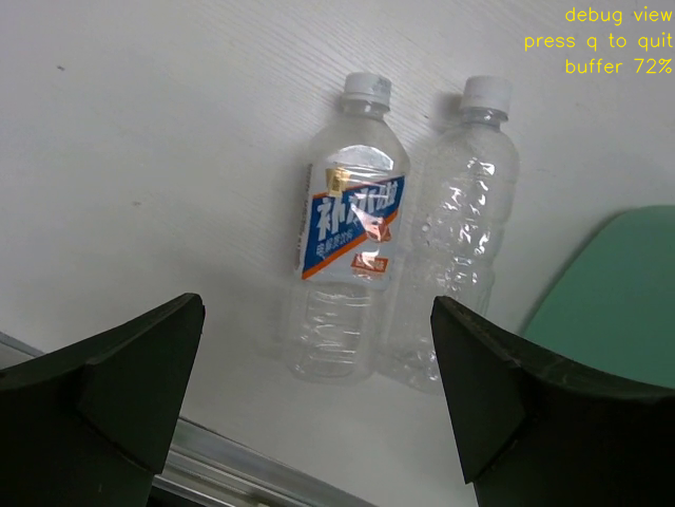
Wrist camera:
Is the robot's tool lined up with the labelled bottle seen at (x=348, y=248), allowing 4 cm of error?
no
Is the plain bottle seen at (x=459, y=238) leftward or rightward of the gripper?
right
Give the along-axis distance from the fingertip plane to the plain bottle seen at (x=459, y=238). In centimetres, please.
around 13.0 cm
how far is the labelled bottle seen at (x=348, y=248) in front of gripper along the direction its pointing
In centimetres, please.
around 7.8 cm
